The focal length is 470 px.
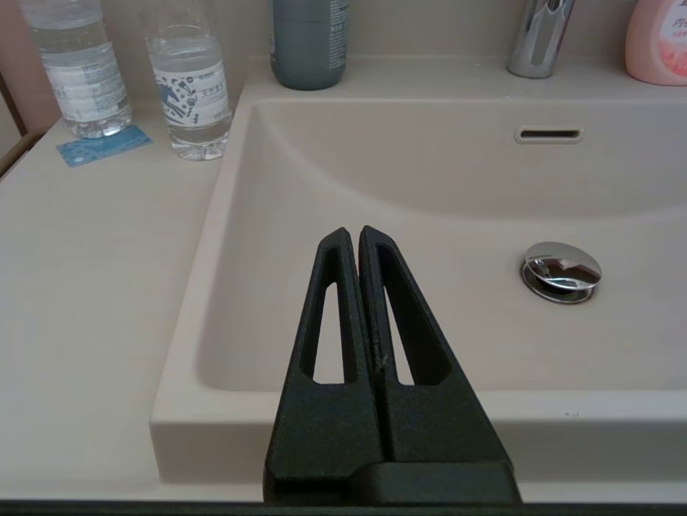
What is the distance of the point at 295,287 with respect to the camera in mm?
357

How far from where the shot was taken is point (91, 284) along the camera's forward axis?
0.32 m

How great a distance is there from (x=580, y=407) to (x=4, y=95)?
0.67m

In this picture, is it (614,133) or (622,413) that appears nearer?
(622,413)

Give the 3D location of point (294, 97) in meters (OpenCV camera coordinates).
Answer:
(-0.048, -0.154, 0.442)

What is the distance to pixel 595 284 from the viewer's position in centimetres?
42.1

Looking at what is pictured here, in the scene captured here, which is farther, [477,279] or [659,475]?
[477,279]

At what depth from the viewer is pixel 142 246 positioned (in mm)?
354

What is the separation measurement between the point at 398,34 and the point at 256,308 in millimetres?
371

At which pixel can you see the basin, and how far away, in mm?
(398,180), 479 mm

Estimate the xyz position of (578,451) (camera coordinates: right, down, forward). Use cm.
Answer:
(10.3, 8.5, 20.7)

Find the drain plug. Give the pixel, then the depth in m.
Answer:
(561, 271), 0.432 m

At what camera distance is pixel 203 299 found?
0.23 m

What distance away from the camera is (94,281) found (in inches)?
12.76

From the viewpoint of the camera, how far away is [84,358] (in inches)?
10.91

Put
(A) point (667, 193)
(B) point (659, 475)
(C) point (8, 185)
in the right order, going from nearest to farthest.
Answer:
(B) point (659, 475) → (C) point (8, 185) → (A) point (667, 193)

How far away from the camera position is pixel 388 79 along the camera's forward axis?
0.48 m

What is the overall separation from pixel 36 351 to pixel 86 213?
5.66 inches

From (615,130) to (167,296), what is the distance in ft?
1.47
